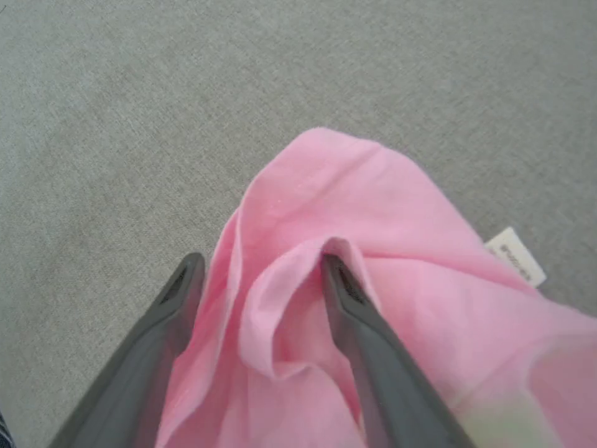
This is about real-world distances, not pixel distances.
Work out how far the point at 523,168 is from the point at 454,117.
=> Approx. 1.5 inches
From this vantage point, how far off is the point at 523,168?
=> Approx. 5.5 inches
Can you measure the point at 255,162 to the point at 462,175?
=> Approx. 3.6 inches
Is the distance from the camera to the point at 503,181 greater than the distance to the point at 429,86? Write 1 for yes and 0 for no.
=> 0
